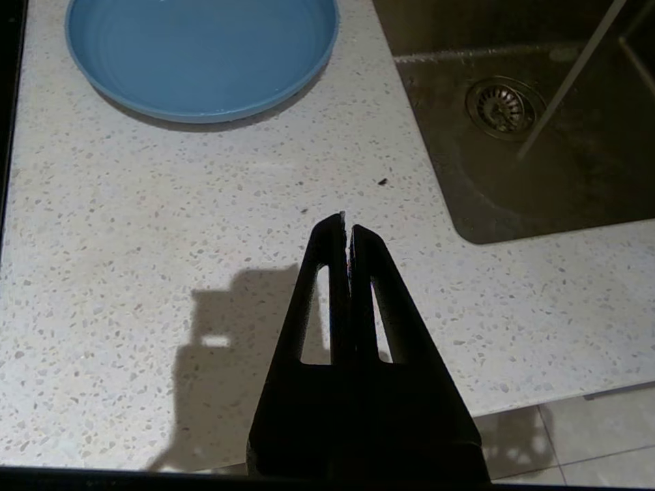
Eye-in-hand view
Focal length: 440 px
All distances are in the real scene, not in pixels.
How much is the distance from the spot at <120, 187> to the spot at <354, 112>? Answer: Best guess: 0.176 m.
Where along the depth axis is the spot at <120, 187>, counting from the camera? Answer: 0.287 m, roughly.
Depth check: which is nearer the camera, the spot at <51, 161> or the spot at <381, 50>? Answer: Going with the spot at <51, 161>.
